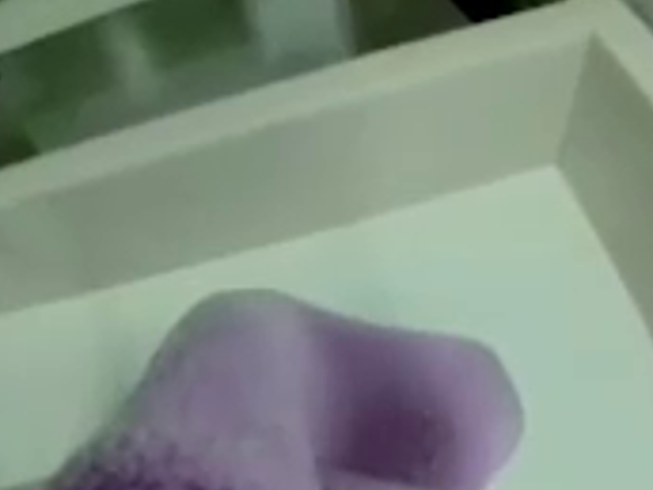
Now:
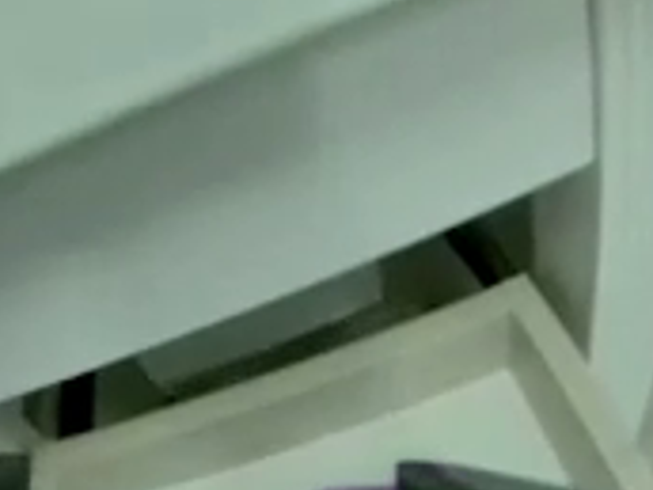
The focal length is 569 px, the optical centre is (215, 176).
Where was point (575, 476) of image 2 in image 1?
out of view
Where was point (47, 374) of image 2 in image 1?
out of view
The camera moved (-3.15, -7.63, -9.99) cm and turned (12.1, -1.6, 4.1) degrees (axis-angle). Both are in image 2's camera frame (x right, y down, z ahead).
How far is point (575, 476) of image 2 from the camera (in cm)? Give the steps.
Match in image 1: out of view, so can't triangulate
Depth ≈ 21.1 cm
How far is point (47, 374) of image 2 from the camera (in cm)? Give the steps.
Match in image 1: out of view, so can't triangulate
Depth ≈ 18.9 cm
